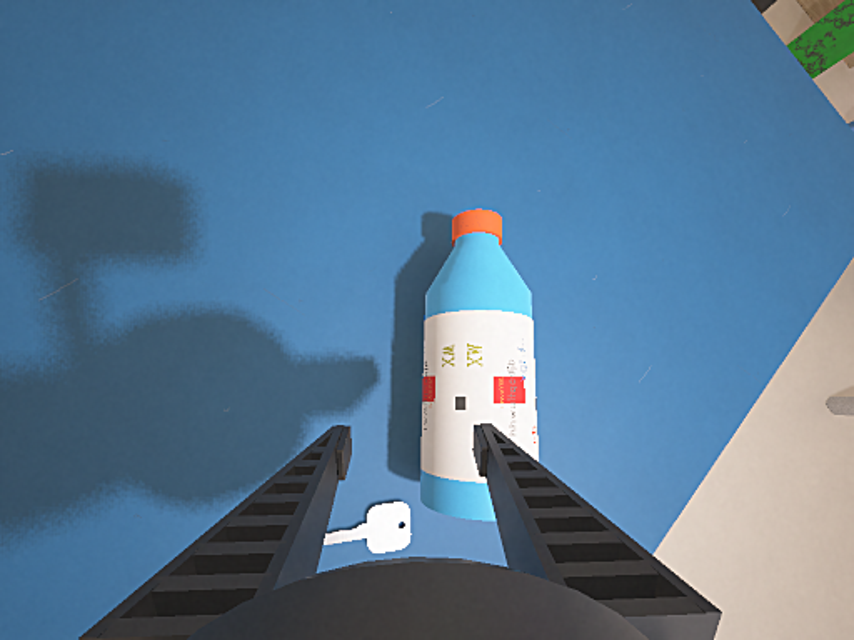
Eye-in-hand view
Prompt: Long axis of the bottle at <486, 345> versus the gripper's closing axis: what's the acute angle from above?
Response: 88 degrees

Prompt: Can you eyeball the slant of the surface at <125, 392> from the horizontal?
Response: 0 degrees

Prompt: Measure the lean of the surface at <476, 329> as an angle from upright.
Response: 66 degrees

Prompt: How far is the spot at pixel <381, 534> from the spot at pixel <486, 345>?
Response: 11.7 centimeters

